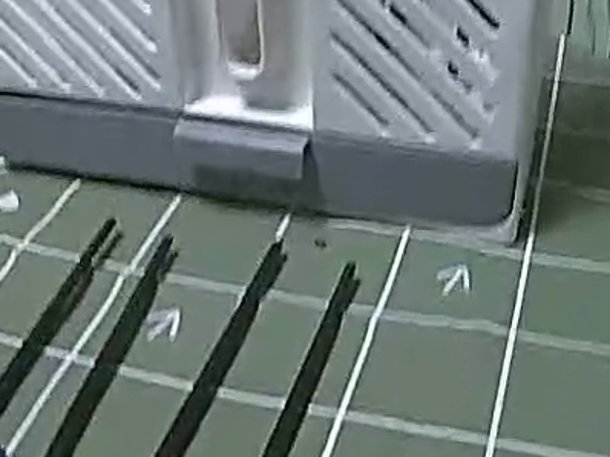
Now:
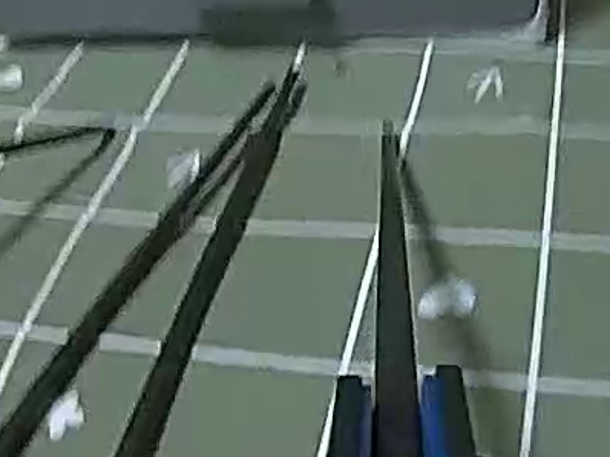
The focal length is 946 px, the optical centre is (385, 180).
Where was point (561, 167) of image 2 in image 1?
[514, 370]
